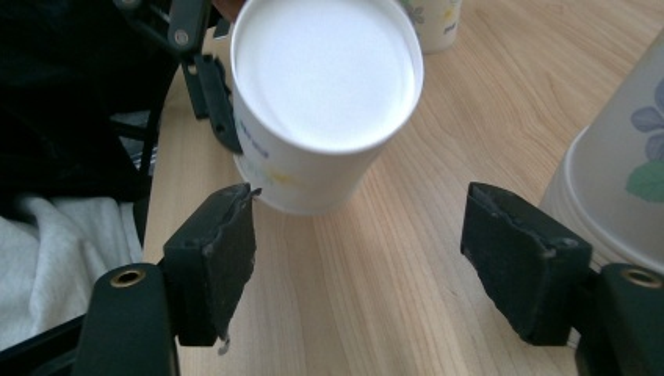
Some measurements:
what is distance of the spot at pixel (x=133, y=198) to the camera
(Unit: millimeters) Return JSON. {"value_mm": 373}
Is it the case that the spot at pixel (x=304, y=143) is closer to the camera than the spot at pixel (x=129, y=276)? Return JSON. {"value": false}
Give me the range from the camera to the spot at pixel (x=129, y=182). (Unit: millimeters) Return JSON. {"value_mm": 370}
